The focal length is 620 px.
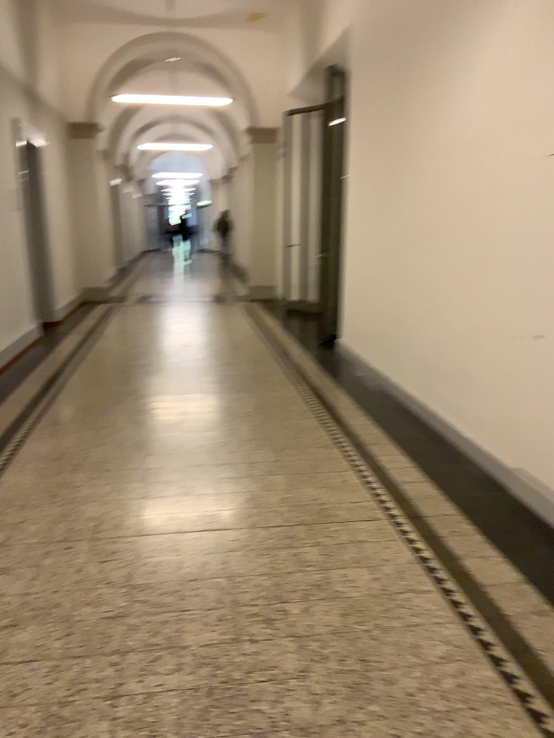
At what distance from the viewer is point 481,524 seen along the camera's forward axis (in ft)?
9.73

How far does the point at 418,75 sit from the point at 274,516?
343 centimetres

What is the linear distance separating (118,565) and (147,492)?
0.71 m

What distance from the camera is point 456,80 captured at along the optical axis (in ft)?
12.9

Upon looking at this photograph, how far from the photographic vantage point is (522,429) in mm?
3268

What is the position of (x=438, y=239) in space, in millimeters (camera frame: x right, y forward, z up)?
(1113, 4270, 885)

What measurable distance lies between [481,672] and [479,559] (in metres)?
0.71

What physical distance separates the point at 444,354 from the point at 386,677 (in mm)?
2630

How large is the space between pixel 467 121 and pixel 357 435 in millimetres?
2110

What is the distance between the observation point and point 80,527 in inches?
115

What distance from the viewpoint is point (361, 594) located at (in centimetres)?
241

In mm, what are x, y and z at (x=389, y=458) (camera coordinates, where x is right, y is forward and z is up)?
(685, 3789, -564)

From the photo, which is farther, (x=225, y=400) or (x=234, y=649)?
(x=225, y=400)

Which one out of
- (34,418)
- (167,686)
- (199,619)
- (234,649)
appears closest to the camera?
(167,686)

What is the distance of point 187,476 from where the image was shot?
3520 mm

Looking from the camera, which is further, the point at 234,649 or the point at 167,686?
the point at 234,649

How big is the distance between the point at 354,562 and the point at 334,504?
1.84 ft

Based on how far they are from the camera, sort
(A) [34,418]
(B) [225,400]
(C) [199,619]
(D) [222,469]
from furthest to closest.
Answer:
(B) [225,400]
(A) [34,418]
(D) [222,469]
(C) [199,619]

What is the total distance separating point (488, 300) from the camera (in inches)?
142

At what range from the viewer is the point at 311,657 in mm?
2066

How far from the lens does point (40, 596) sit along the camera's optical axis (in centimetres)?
239

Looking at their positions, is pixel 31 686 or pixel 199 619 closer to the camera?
pixel 31 686

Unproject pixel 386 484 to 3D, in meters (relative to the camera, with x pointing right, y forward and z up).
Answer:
(0.60, 3.42, -0.65)
